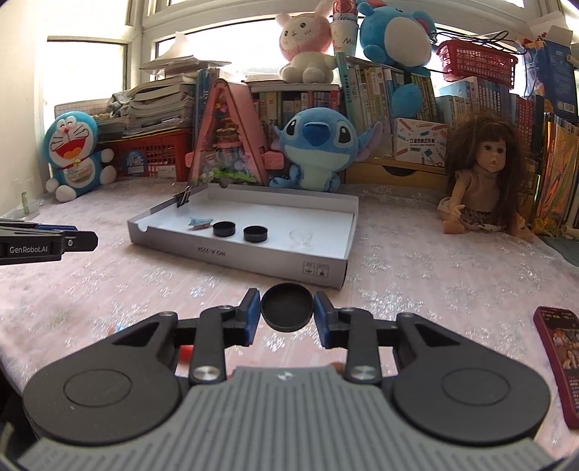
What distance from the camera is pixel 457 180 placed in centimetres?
44.7

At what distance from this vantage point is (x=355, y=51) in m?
0.542

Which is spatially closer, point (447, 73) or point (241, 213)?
point (241, 213)

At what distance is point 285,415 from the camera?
0.044 m

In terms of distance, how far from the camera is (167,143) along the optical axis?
0.623 meters

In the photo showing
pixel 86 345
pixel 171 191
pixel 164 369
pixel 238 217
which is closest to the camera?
pixel 164 369

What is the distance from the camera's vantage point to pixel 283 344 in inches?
8.17

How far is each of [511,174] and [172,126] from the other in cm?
73.6

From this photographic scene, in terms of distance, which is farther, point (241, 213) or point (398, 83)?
point (398, 83)

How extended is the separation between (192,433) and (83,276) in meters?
0.333

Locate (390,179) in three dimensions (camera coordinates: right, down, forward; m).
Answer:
(0.226, -0.110, 0.547)

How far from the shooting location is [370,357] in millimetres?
63

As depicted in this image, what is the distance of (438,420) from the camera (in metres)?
0.036

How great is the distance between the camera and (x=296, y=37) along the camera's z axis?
56.7 cm

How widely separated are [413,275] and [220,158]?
1.392 feet

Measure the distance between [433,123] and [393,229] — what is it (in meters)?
0.283

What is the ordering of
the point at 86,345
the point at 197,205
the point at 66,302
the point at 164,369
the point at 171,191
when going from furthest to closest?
1. the point at 171,191
2. the point at 197,205
3. the point at 66,302
4. the point at 86,345
5. the point at 164,369

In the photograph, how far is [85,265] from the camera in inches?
11.41

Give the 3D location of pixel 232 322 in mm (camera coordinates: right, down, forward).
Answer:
(-20, 34, 94)

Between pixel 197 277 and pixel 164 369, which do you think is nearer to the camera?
pixel 164 369

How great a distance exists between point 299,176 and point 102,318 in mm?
393

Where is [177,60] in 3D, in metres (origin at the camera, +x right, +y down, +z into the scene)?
(-0.280, -0.437, 0.553)

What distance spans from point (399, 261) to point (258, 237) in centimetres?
18.9
